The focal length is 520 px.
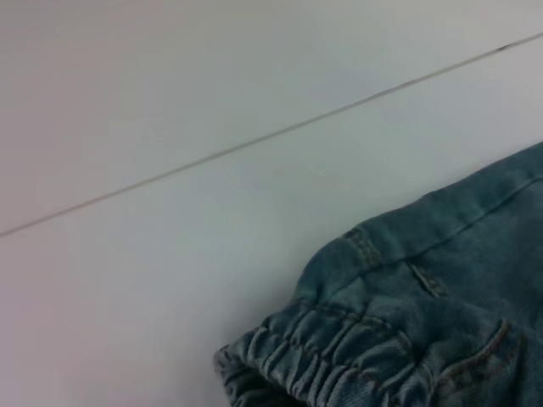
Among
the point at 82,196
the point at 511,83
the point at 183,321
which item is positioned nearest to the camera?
the point at 183,321

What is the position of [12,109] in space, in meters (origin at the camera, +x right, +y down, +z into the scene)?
(-0.196, -0.074, 0.404)

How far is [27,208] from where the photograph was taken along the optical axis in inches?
13.05

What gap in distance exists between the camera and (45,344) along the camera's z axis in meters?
0.269

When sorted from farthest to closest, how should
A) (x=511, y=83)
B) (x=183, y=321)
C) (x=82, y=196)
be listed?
1. (x=511, y=83)
2. (x=82, y=196)
3. (x=183, y=321)

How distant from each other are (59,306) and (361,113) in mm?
253

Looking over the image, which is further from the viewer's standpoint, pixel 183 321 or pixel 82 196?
pixel 82 196

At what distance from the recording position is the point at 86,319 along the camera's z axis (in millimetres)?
278

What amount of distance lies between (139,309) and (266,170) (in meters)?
0.130

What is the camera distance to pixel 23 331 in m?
0.274

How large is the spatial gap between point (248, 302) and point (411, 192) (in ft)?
0.443

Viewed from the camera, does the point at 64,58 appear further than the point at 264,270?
Yes

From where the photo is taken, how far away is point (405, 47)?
1.531ft

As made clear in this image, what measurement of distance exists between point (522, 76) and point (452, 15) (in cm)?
11.0

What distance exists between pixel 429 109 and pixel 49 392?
32.1 cm

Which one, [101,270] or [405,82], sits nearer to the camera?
[101,270]

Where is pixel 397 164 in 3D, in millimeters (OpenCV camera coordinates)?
(91, -29, 360)

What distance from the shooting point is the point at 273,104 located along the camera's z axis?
0.407 m

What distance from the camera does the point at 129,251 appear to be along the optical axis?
30.9 cm

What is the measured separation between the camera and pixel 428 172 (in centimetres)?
35.4

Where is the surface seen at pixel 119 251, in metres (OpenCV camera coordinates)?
(-0.087, 0.027, 0.309)

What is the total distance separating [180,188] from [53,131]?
0.117m

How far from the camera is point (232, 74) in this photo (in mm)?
437
